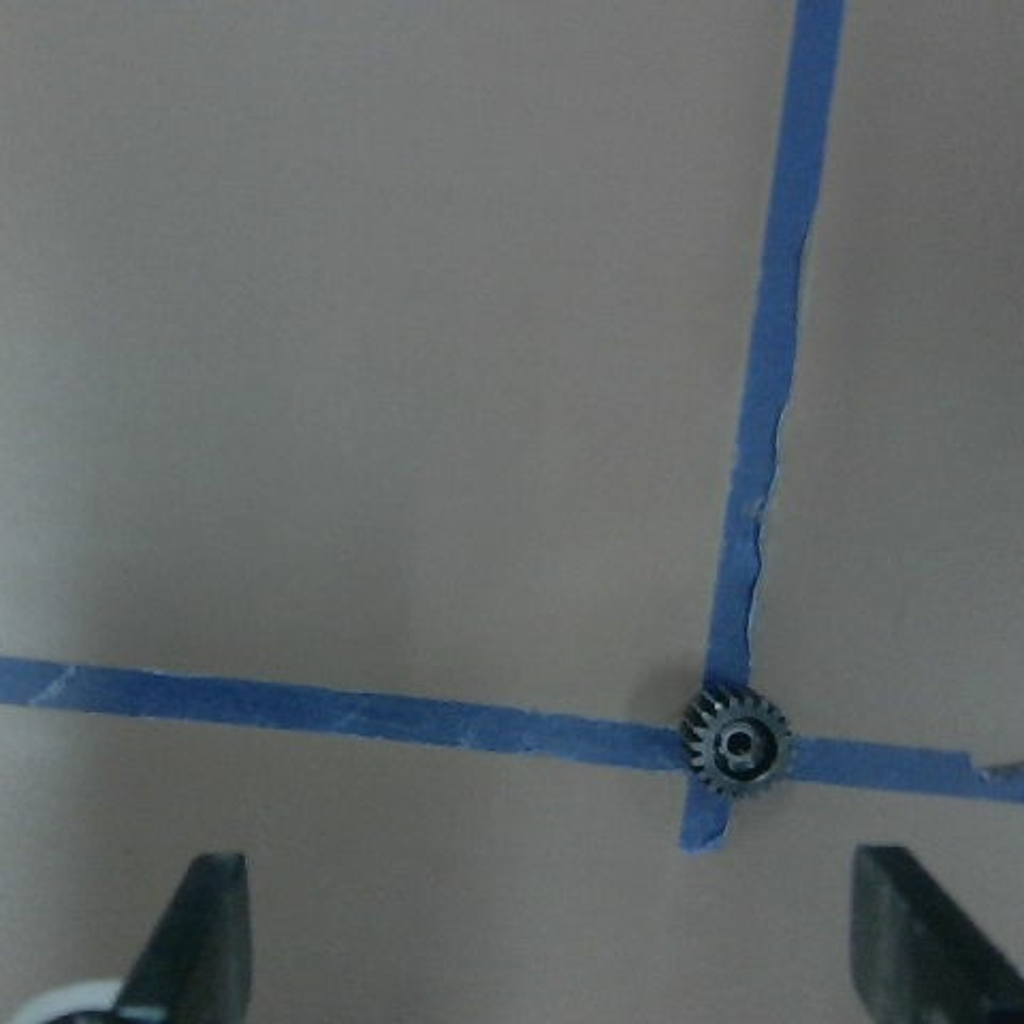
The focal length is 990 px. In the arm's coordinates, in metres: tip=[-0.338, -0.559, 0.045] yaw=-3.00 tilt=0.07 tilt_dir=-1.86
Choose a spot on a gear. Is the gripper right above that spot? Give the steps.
Gear: at (734, 745)
Where the gripper would land: (519, 773)
Offset right in the image: about 0.044 m
Offset up in the image: about 0.006 m
Image right, in the arm's axes = (cos(yaw), sin(yaw)) = (cos(-3.00), sin(-3.00)) = (-0.990, -0.141)
Image up, in the arm's axes = (-sin(yaw), cos(yaw)) = (0.141, -0.990)
Move = offset right * image right + offset up * image up = 0.044 * (-0.990, -0.141) + 0.006 * (0.141, -0.990) = (-0.043, -0.012) m
Goal = tip + move = (-0.338, -0.559) + (-0.043, -0.012) = (-0.381, -0.571) m
Length of the move = sqrt((-0.043)^2 + (-0.012)^2) = 0.045 m
Lined up (within 0.02 m)? 0.045 >= 0.02, so no
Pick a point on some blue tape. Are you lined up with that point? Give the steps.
Blue tape: at (775, 323)
Where the gripper would land: (519, 773)
Offset right in the image: about 0.055 m
Offset up in the image: about 0.093 m
Image right, in the arm's axes = (cos(yaw), sin(yaw)) = (cos(-3.00), sin(-3.00)) = (-0.990, -0.141)
Image up, in the arm's axes = (-sin(yaw), cos(yaw)) = (0.141, -0.990)
Move = offset right * image right + offset up * image up = 0.055 * (-0.990, -0.141) + 0.093 * (0.141, -0.990) = (-0.041, -0.100) m
Goal = tip + move = (-0.338, -0.559) + (-0.041, -0.100) = (-0.379, -0.659) m
Length of the move = sqrt((-0.041)^2 + (-0.100)^2) = 0.108 m
Lined up (within 0.02 m)? 0.108 >= 0.02, so no
